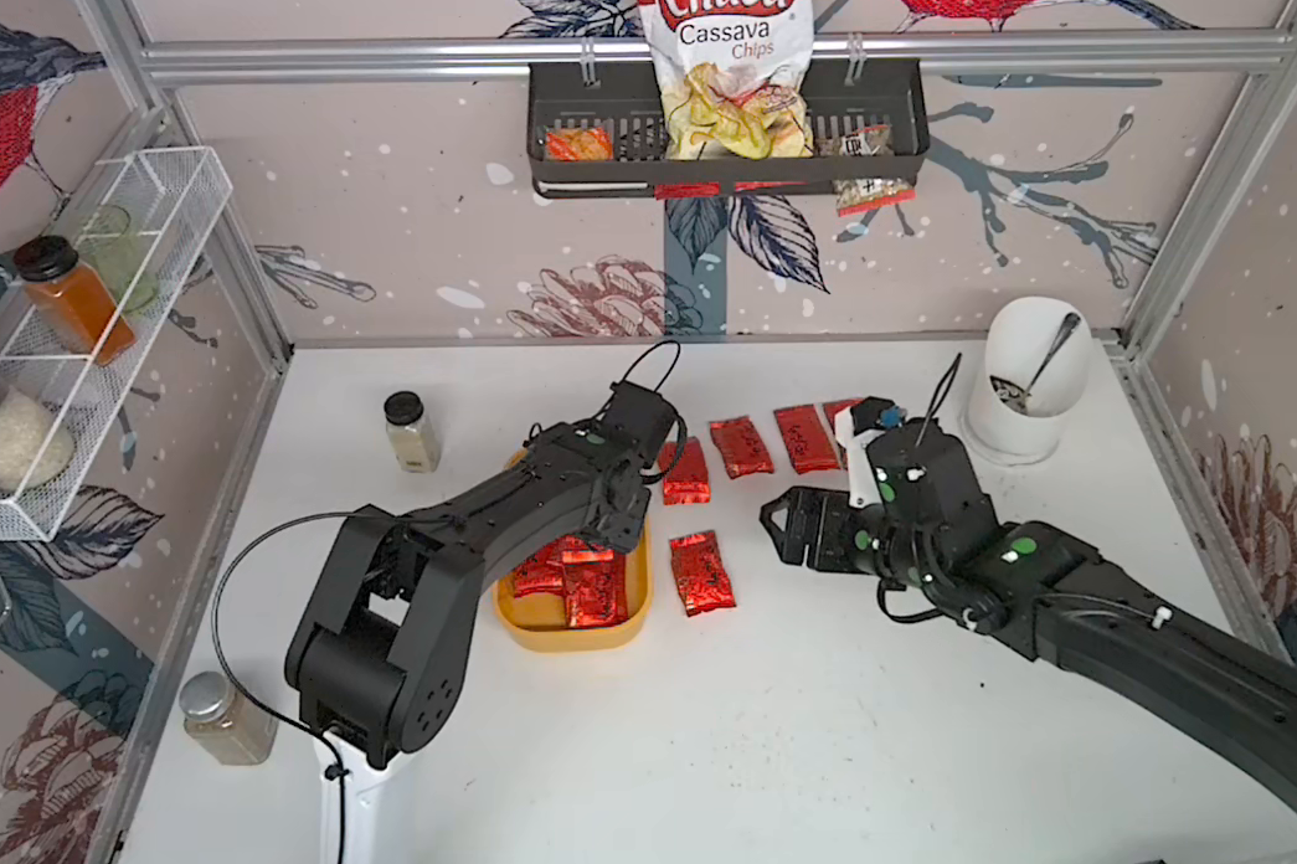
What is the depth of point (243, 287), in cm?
116.5
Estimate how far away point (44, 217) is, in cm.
84.0
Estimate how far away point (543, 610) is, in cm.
96.8
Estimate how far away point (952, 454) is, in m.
0.621
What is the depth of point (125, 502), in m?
0.951
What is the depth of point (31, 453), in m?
0.658
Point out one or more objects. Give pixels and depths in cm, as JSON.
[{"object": "black lid rice jar", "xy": [11, 442], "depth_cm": 66.1}, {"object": "metal spoon", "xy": [1017, 397], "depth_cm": 110.2}, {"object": "green item on shelf", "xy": [121, 257], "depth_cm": 76.8}, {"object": "white utensil cup", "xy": [1034, 361], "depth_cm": 104.2}, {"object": "orange spice bottle", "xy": [77, 309], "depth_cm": 74.6}, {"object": "black cap spice jar", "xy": [408, 426], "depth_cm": 103.3}]
